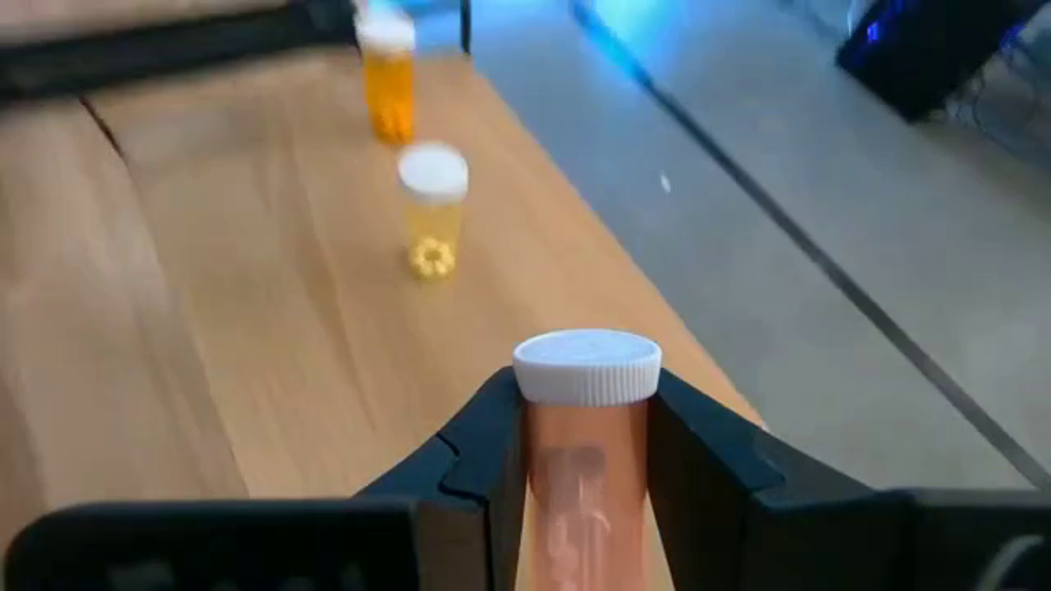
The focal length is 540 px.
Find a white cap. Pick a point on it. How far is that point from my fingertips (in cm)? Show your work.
Where the fingertips would meet: pixel (588, 388), depth ≈ 10.9 cm
White cap: pixel (587, 368), depth ≈ 8.5 cm
Ahead = object depth − fingertip depth = 8.5 − 10.9 = -2.4 cm
Right of the fingertips ≈ -0.3 cm
Down from the fingertips ≈ -0.7 cm
Total distance = √(ahead² + right² + down²) = √((-2.4)² + (-0.3)² + (-0.7)²) = 2.5 cm
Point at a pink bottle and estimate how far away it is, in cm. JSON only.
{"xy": [585, 468], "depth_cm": 8.8}
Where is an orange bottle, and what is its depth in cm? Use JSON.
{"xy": [390, 81], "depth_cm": 26.0}
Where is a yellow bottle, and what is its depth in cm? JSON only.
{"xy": [431, 209], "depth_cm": 20.3}
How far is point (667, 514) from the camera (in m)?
0.085
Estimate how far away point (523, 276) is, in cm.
25.9
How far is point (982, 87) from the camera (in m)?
2.399
